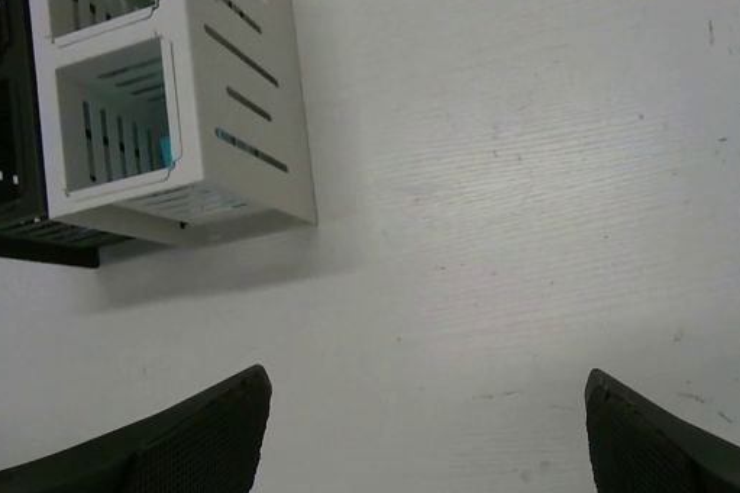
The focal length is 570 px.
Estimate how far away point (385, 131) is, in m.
0.412
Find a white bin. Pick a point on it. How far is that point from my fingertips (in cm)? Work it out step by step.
Where the fingertips would meet: at (425, 382), depth ≈ 14.9 cm
White bin: at (170, 77), depth ≈ 30.7 cm
Ahead = object depth − fingertip depth = 30.7 − 14.9 = 15.8 cm
Right of the fingertips ≈ -14.6 cm
Down from the fingertips ≈ -14.8 cm
Straight-line distance = √(ahead² + right² + down²) = √(15.8² + (-14.6)² + (-14.8)²) = 26.1 cm
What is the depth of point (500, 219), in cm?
38.8
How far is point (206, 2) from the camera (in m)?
0.327
